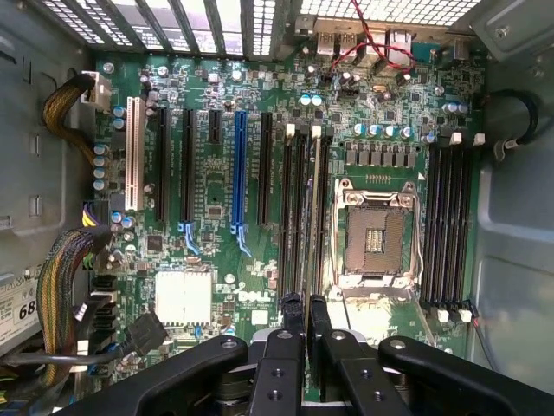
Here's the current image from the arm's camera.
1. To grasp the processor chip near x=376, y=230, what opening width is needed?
48 mm
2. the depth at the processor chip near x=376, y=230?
288 mm
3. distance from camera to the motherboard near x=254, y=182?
279 mm
